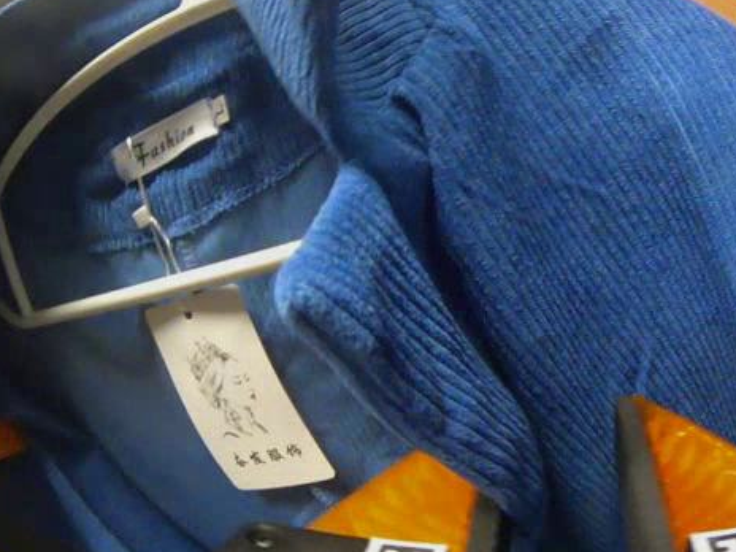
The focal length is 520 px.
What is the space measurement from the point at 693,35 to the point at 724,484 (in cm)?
14.6

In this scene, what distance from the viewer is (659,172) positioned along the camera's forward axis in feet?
0.409

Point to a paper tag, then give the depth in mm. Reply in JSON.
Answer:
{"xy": [233, 394], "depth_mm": 189}

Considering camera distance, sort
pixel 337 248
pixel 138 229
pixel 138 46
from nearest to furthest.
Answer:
pixel 337 248, pixel 138 46, pixel 138 229

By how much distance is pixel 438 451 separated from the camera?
0.328ft

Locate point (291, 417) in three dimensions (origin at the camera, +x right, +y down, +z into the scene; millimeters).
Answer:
(-32, 60, 186)

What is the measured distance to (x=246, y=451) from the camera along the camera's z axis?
0.641 feet

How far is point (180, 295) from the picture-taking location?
185 millimetres

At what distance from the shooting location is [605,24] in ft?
0.399

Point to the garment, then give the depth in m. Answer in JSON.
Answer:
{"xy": [606, 203], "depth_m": 0.131}

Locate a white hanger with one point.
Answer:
[67, 92]

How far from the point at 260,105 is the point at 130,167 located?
0.211 feet

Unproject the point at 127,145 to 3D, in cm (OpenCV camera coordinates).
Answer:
(-10.1, -5.1, 18.3)

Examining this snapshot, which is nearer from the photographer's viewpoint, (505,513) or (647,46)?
(505,513)

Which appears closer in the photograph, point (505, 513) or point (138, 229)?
point (505, 513)

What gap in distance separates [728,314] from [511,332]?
67mm

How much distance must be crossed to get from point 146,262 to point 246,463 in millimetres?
97

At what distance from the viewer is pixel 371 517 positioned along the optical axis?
9.4cm

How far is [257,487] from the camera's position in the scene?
0.201m

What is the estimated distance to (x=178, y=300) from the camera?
18.7 cm
